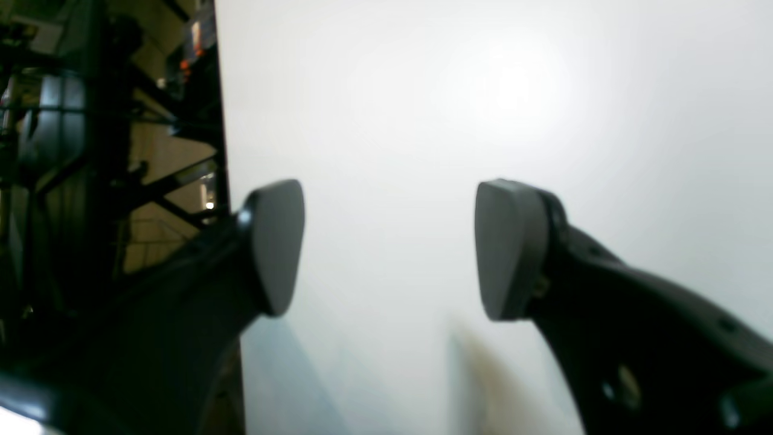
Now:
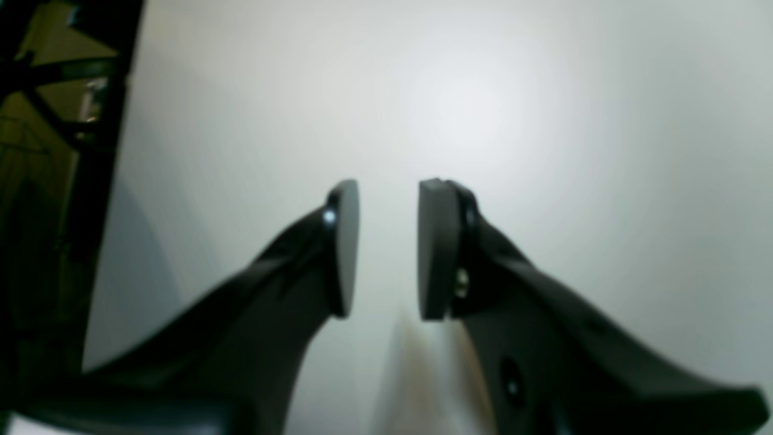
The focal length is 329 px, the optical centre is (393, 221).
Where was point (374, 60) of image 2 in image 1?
[407, 89]
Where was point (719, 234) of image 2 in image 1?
out of view
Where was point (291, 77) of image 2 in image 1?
[342, 128]
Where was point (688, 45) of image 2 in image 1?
out of view
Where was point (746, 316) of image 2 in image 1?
out of view
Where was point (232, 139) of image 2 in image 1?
[310, 197]
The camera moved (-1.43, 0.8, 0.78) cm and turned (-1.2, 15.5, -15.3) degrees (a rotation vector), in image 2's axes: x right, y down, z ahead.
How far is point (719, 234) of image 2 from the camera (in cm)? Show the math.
Match in image 1: out of view, so can't triangulate
Depth ~ 15.3 cm
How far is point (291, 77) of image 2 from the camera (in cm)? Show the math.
Match in image 1: (342, 128)
Lens distortion: small
Without the rotation = (342, 128) rotated by (1.2, -15.5, 15.3) degrees = (276, 90)
Parallax in x = 276 - 291 = -15 px
Pixels from centre = 276 - 393 = -117 px
Depth = (focal length * move right - pixels from centre * move ahead) / parallax = (329 * (-1.43) - (-117) * 0.78) / (-15) = (-470.47 - (-91.26)) / (-15) = -379.21 / (-15) = 25.3 cm
